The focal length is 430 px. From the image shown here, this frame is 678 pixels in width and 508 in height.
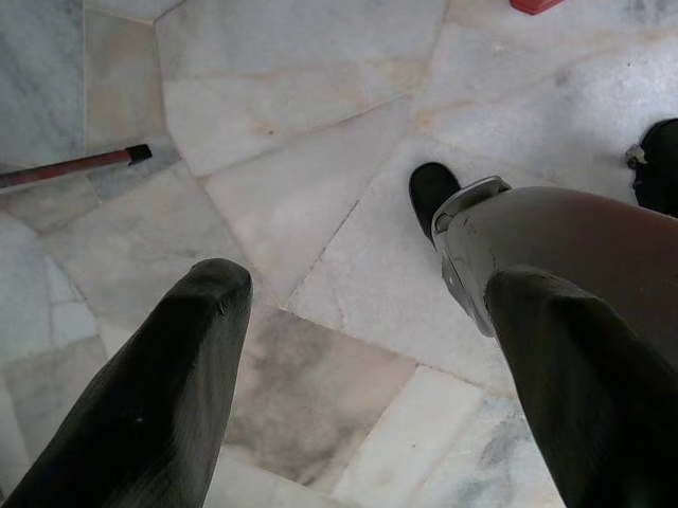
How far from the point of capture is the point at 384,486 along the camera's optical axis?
724 millimetres

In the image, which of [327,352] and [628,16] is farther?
[327,352]

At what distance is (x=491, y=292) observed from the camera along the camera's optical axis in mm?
105

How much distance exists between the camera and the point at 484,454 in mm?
683

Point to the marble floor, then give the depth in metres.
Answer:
(307,115), 0.603 metres

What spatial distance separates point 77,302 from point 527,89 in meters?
0.790

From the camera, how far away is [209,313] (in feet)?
0.232

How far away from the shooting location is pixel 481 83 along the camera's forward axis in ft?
1.846

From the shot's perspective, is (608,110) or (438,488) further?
(438,488)

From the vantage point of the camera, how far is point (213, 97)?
0.618 metres

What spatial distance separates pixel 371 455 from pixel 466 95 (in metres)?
0.579

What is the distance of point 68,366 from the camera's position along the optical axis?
787 millimetres

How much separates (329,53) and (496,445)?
640 millimetres

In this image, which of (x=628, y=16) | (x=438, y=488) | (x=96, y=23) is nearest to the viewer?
(x=628, y=16)

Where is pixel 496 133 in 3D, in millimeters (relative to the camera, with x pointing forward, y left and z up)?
(575, -207, 164)

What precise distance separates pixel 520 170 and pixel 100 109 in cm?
62.8

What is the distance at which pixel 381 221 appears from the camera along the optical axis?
2.030 feet

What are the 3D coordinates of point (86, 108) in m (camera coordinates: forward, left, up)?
(0.655, 0.396, 0.227)
